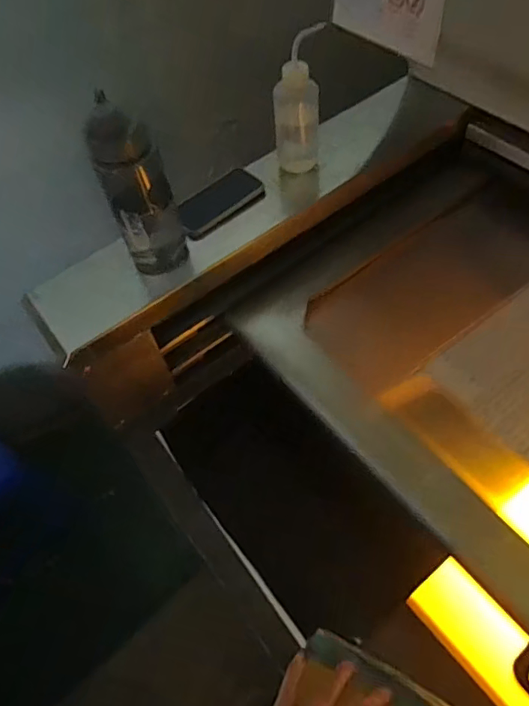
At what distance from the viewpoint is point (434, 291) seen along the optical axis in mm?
1093

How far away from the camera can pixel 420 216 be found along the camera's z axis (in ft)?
3.455

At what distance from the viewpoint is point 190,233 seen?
0.842 m

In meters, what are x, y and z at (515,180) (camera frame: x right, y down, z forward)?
(0.486, -0.334, 1.000)

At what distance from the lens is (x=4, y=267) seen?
1.518 m

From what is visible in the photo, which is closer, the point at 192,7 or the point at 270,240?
the point at 270,240

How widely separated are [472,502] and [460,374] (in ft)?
0.673

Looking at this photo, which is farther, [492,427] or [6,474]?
[6,474]

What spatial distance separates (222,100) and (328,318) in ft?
2.011

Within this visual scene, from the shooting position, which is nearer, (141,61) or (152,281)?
(152,281)

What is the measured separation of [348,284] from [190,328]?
0.296 m

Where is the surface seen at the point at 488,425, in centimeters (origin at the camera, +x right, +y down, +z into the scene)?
(32.5, 10.5, 75.1)

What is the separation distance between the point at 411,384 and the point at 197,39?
85.3 centimetres

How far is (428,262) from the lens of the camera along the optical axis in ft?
3.545

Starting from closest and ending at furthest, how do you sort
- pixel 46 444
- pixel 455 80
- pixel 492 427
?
pixel 492 427 < pixel 455 80 < pixel 46 444

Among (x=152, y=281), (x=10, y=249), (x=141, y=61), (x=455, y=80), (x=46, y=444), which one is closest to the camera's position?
(x=152, y=281)

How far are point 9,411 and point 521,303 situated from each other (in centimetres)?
148.3

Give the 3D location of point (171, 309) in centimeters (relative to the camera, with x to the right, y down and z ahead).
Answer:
(-15.0, -6.9, 83.3)

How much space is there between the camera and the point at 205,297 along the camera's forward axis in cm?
87.6

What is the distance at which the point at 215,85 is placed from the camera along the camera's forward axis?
1.160 metres

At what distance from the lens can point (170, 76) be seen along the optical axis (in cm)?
114.6

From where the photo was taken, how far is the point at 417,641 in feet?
2.887

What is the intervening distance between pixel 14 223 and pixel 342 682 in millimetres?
1438
